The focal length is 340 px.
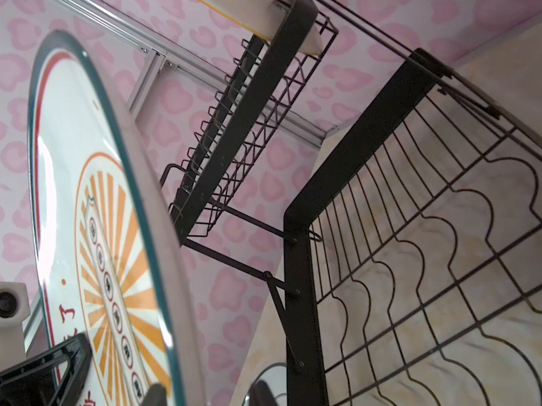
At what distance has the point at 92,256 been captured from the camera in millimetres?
137

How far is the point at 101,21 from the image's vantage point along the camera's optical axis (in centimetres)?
64.4

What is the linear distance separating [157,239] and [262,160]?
0.726 meters

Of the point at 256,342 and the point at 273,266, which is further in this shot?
the point at 273,266

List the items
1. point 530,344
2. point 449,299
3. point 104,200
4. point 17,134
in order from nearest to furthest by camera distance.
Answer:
point 104,200 → point 530,344 → point 449,299 → point 17,134

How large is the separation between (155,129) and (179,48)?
0.163 meters

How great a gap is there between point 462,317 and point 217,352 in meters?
0.529

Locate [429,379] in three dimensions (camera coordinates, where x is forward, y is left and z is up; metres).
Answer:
(0.298, -0.122, -0.133)

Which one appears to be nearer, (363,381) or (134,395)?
(134,395)

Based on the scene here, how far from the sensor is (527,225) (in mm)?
290

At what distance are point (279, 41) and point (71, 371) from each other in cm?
22.5

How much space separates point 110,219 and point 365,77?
570 mm

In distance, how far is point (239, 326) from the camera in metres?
0.727

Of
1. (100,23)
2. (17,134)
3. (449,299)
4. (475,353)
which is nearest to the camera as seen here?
(475,353)

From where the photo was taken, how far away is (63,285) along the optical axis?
0.564ft

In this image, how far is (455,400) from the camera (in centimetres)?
27.5

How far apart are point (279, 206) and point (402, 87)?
380 mm

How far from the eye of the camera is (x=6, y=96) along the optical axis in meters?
0.579

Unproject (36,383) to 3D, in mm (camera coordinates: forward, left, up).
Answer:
(188, 150, -109)

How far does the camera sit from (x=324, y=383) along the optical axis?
1.251ft

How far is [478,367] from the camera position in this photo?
273 mm

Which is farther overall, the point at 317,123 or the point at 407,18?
the point at 317,123

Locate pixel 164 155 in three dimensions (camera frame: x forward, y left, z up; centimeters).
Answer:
(69.3, 23.1, 9.4)
